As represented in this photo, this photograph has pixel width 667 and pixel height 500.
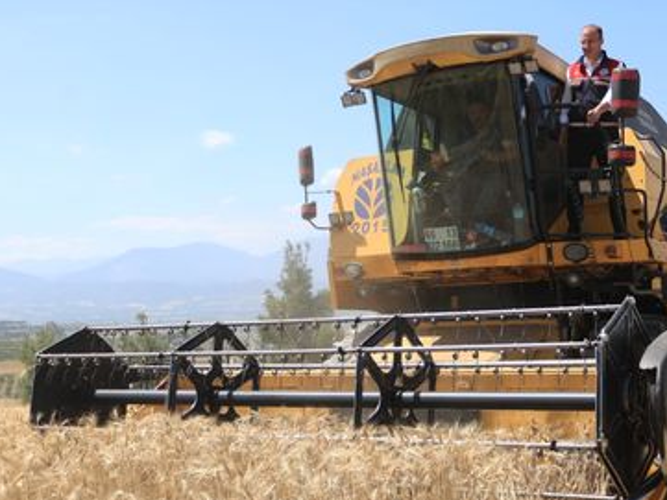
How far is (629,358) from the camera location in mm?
3877

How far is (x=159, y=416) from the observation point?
14.6 ft

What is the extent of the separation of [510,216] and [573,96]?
97 centimetres

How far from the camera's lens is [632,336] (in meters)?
3.96

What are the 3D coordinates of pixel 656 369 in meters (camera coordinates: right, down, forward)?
(1.24, 0.46, 3.56)

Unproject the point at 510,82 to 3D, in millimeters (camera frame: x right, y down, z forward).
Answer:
(1175, -1114, 6199)

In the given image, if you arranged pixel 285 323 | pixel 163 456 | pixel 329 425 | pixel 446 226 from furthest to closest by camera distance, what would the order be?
pixel 446 226 → pixel 285 323 → pixel 329 425 → pixel 163 456

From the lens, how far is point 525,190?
625 cm

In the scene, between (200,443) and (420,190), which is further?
(420,190)

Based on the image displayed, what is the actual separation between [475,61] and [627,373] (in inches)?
114

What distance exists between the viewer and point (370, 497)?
3284mm

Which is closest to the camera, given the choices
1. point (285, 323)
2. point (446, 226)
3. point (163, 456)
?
point (163, 456)

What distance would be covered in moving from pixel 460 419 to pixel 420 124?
8.40 ft

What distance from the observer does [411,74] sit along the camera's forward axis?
21.1 feet

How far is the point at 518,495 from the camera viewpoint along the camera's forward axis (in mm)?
3691

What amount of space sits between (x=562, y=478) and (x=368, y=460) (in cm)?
104

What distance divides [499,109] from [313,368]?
7.80 ft

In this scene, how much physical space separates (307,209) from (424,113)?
58.4 inches

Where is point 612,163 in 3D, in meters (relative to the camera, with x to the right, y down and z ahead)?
(1.72, -0.53, 5.75)

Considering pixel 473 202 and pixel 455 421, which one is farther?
pixel 473 202

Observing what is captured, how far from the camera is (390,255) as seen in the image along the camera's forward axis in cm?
699

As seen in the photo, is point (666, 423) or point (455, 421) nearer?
point (666, 423)

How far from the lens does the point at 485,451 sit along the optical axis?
3656 mm
